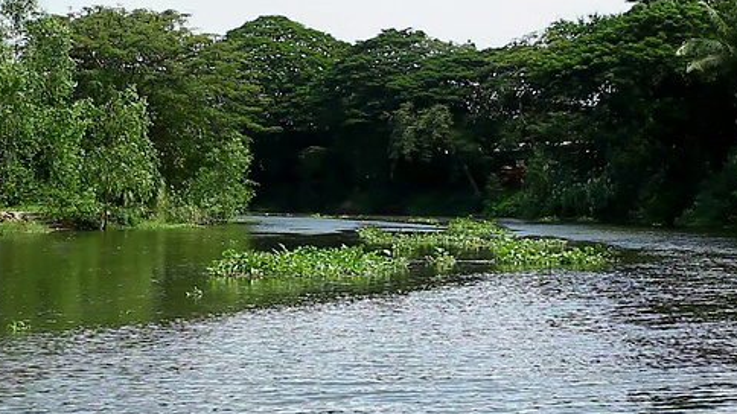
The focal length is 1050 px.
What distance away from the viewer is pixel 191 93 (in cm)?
4608

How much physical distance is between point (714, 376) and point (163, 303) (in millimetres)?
8318

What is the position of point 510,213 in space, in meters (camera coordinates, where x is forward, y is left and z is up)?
(60.40, -8.22, -0.39)

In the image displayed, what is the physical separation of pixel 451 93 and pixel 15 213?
1351 inches

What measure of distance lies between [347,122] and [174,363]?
192ft

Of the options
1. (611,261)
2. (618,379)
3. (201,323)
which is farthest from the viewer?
(611,261)

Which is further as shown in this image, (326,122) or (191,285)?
(326,122)

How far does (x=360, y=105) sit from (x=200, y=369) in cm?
5922

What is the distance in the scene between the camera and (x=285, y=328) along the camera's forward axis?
12.7 metres

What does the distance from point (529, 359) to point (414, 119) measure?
5343 cm

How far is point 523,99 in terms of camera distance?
197ft

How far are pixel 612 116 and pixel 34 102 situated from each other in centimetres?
2815

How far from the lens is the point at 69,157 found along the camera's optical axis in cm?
3405

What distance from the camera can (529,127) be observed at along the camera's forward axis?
2225 inches

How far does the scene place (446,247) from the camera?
29.0 meters

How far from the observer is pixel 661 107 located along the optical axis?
4822cm

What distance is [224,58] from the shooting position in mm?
48524

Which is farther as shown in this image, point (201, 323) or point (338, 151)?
point (338, 151)

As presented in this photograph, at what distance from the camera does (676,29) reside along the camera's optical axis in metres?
47.9

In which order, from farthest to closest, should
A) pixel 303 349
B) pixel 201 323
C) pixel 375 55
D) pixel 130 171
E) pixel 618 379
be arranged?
pixel 375 55 > pixel 130 171 > pixel 201 323 > pixel 303 349 > pixel 618 379

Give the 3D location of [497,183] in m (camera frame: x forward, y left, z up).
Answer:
(65.13, -8.02, 1.47)

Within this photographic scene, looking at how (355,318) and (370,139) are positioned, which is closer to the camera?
(355,318)

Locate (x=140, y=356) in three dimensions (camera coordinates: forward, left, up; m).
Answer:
(10.69, 2.30, -1.52)
